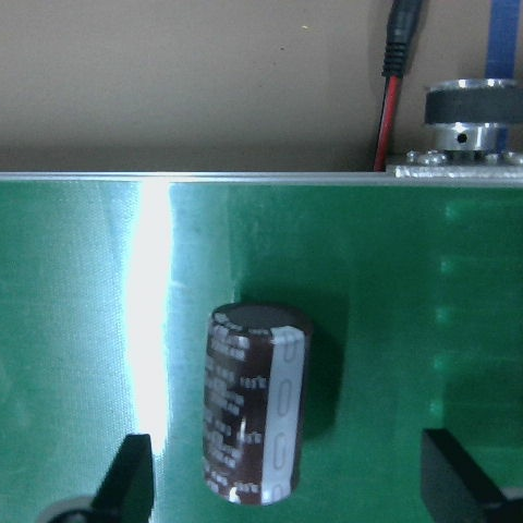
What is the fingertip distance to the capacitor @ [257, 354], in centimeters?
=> 4.1
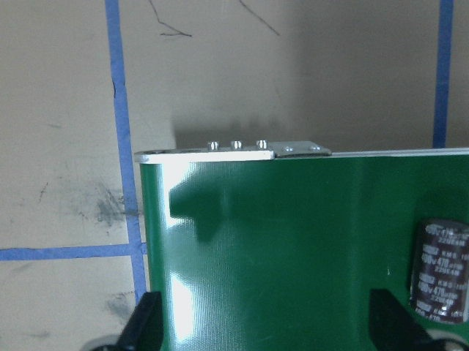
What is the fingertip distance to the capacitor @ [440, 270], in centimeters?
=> 11.4
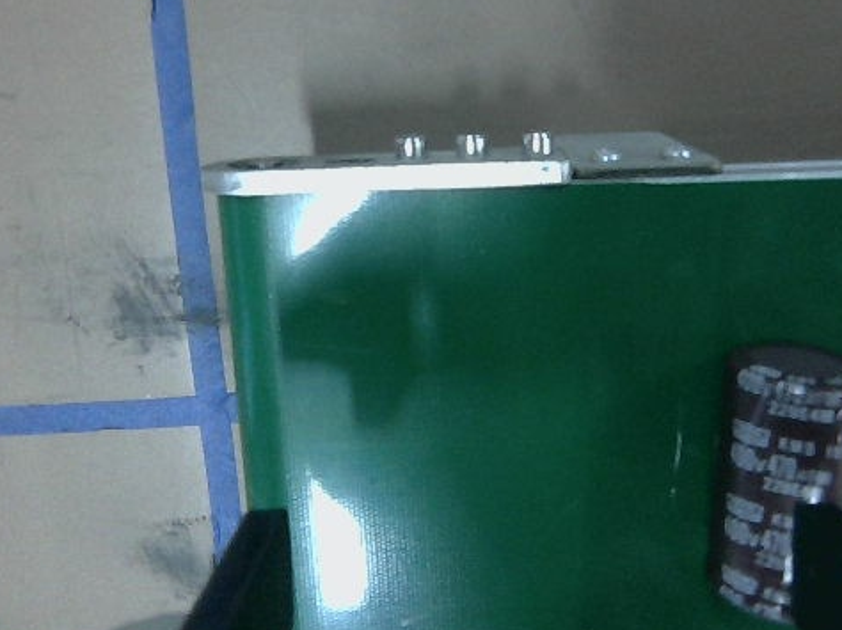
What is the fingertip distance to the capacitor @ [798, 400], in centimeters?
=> 7.2
